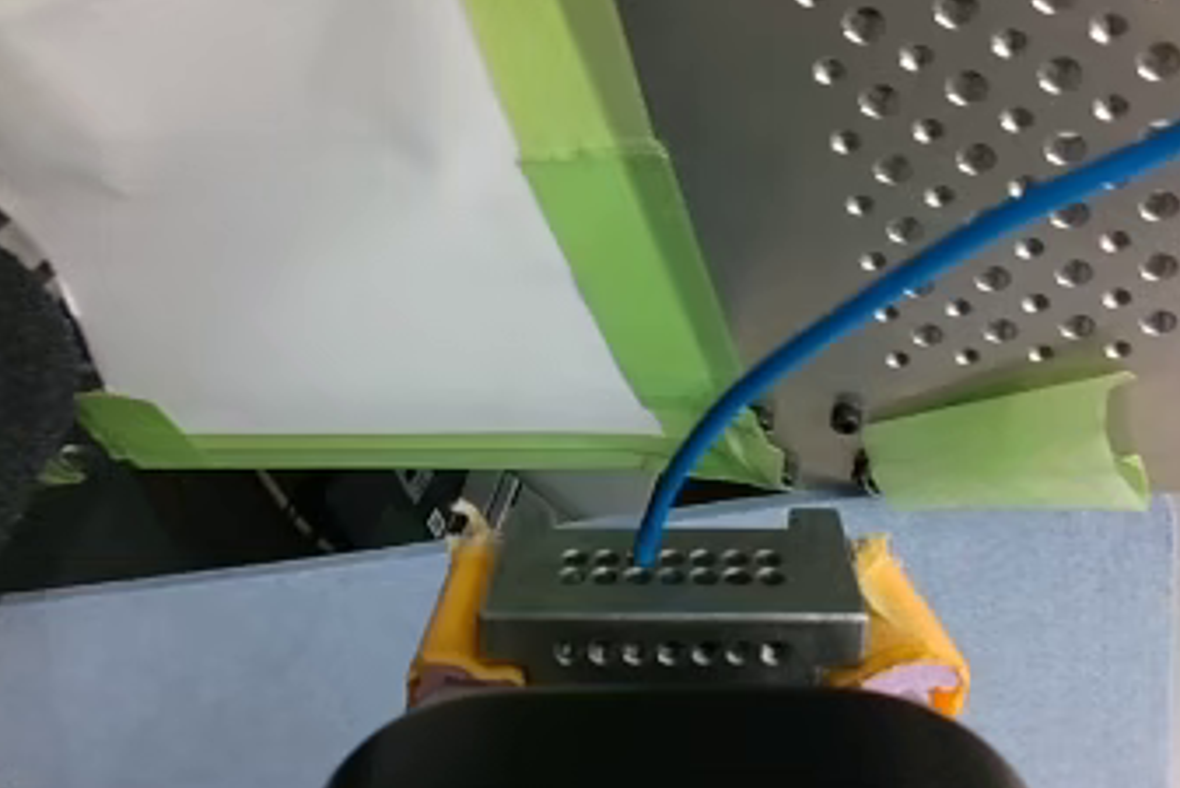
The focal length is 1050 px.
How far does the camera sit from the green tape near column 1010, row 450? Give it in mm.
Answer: 325 mm
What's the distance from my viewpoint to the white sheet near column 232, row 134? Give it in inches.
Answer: 13.0 in
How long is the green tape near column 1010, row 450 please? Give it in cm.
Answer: 7.4 cm
